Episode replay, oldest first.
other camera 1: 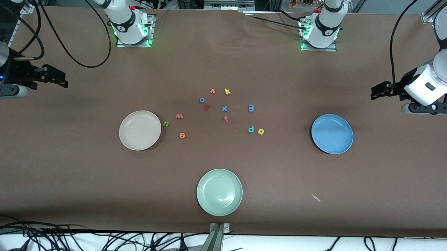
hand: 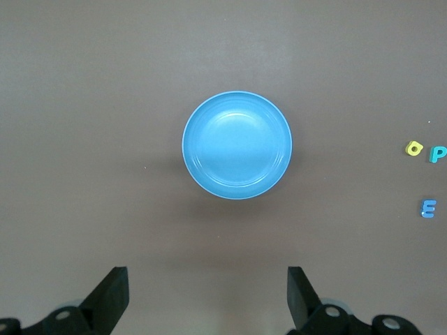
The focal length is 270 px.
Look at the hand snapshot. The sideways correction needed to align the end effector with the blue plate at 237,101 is 3 cm right.
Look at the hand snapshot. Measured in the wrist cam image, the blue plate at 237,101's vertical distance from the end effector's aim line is 16 cm up.
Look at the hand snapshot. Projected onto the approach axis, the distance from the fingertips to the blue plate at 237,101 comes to 33 cm.
